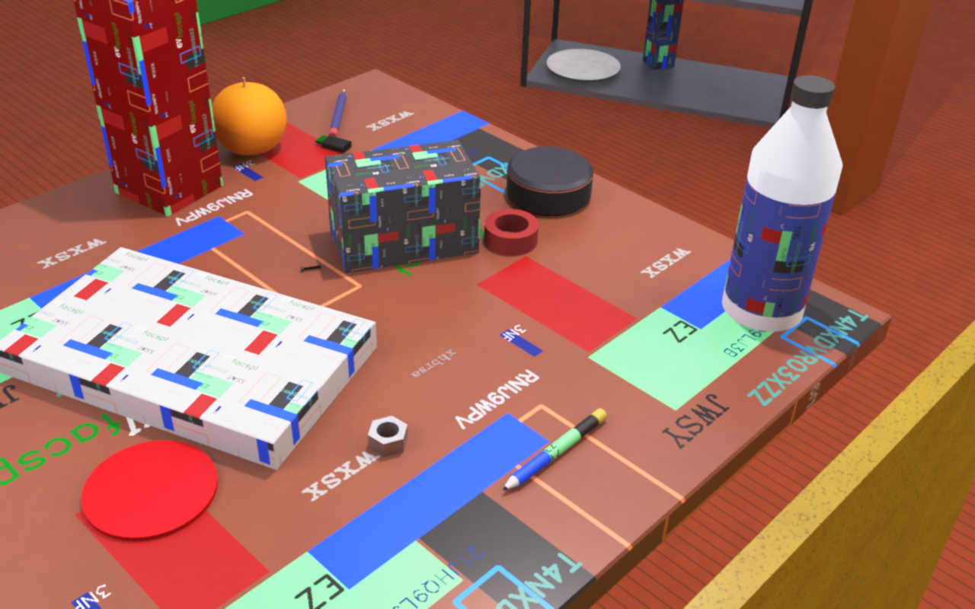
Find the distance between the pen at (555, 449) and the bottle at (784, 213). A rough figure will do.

~26 cm

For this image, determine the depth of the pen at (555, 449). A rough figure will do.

~75 cm

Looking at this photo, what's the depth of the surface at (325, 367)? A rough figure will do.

~79 cm

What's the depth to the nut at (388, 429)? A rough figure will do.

~77 cm

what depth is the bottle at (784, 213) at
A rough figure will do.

~81 cm

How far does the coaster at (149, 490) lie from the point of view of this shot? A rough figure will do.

~72 cm

